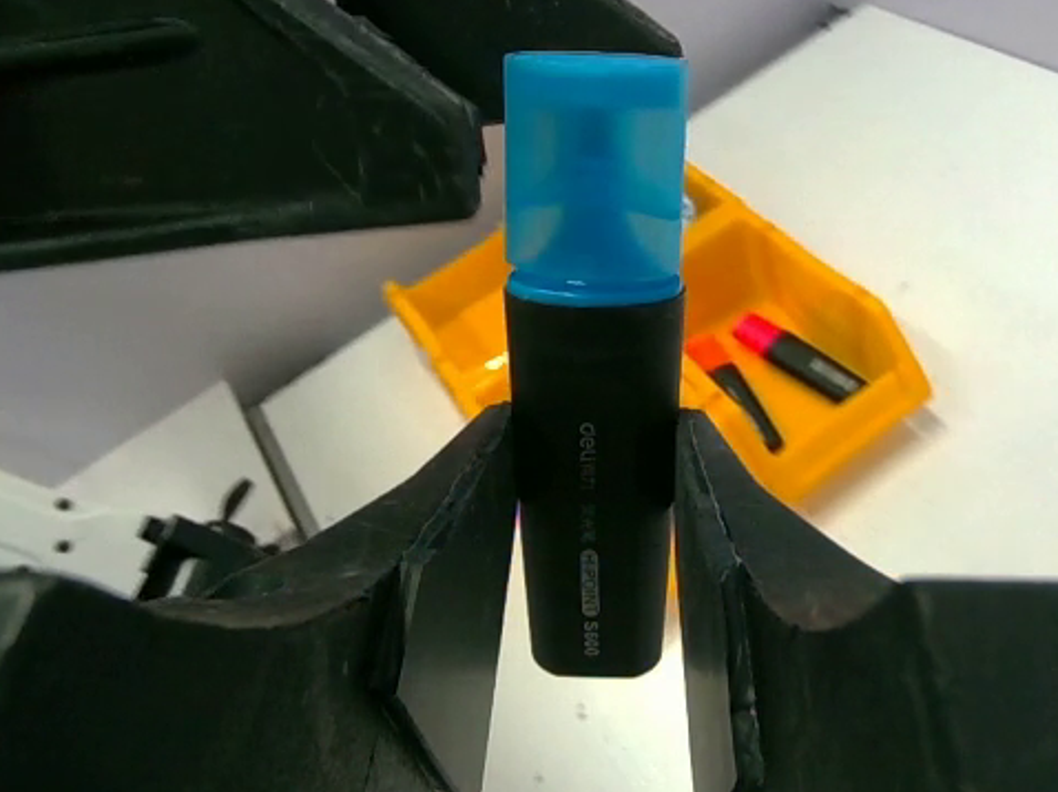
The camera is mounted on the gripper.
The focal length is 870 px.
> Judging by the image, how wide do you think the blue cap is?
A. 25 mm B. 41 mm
A
